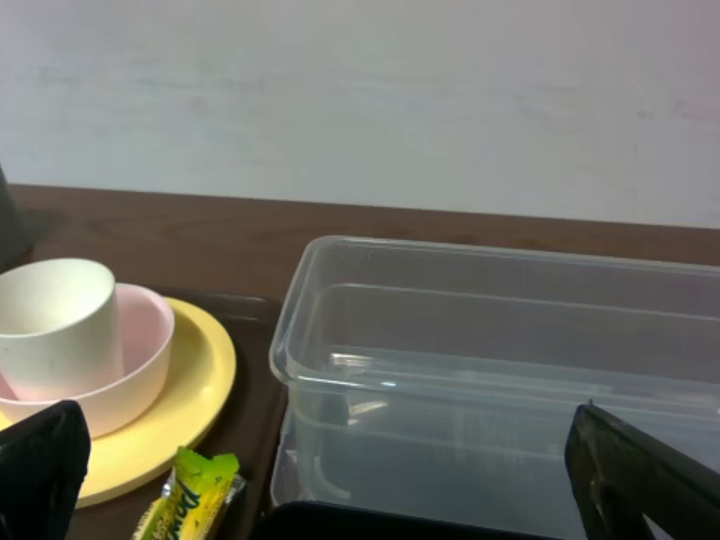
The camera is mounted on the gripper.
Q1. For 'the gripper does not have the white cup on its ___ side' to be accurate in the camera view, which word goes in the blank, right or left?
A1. right

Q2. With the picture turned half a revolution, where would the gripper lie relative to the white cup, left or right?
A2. left

